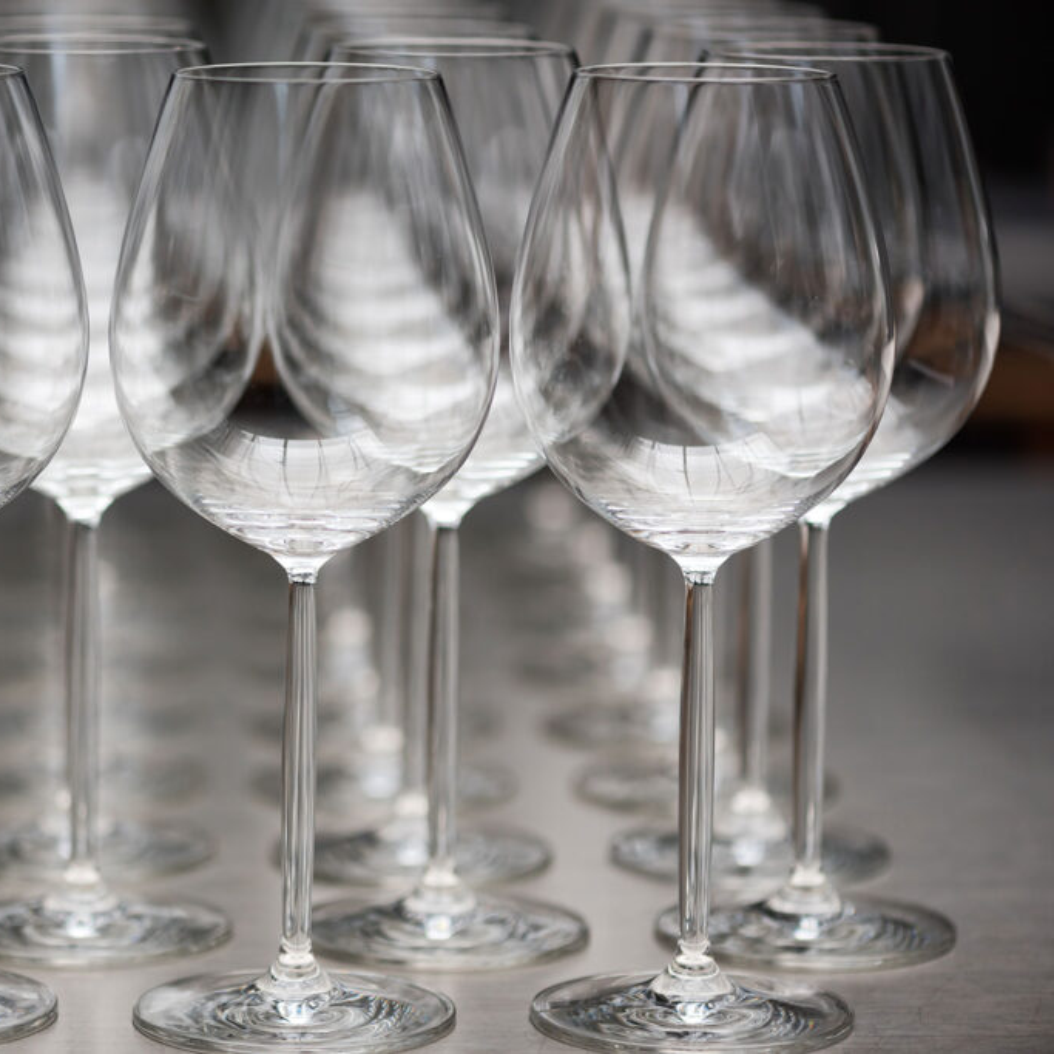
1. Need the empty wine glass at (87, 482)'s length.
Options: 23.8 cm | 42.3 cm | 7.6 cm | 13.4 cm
23.8 cm
